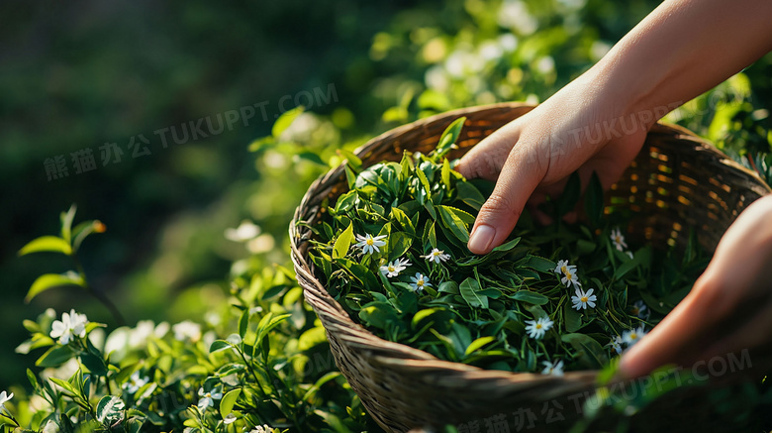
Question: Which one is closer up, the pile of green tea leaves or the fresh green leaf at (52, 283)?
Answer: The pile of green tea leaves.

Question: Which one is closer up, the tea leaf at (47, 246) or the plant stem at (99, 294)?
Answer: The tea leaf.

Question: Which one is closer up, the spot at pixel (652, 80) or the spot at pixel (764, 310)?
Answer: The spot at pixel (764, 310).

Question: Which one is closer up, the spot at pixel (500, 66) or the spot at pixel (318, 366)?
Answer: The spot at pixel (318, 366).

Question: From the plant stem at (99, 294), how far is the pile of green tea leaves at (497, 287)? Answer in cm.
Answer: 29.8 cm.

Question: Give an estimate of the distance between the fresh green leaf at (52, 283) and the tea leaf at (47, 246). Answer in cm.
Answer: 2.4 cm.

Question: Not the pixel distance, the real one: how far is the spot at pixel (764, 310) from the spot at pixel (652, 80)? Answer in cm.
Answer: 16.0 cm.

